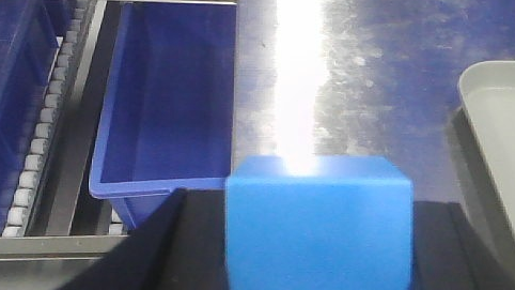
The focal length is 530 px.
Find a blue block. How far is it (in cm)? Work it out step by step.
Position in the image: (321, 232)
Opposite edges: (228, 260), (410, 260)
Apparent size = 410 − 228 = 182 px
Real size ≈ 3.3 cm
Depth = focal length × real size / apparent size = 530 × 3.3 / 182 = 9.6 cm
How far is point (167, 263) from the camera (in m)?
0.092
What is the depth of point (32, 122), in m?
1.038
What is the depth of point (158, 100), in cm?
110.3
